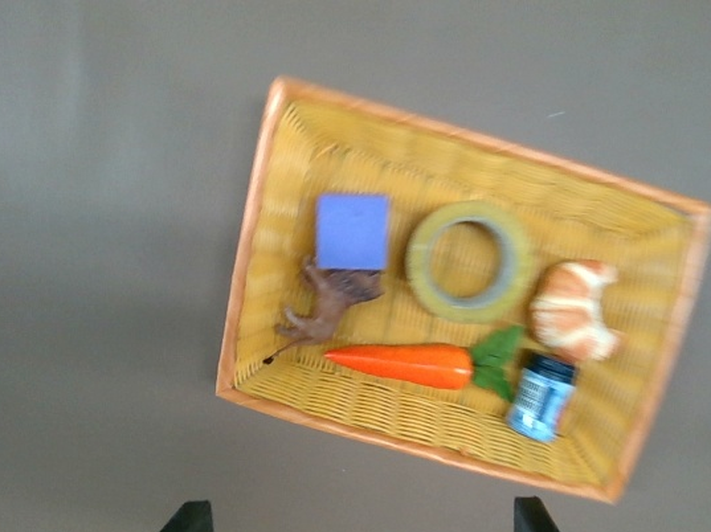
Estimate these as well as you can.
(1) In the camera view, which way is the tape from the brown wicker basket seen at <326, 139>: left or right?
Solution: right
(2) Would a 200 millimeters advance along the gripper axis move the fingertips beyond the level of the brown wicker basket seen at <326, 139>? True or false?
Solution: False
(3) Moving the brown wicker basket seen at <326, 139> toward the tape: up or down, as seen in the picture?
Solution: down
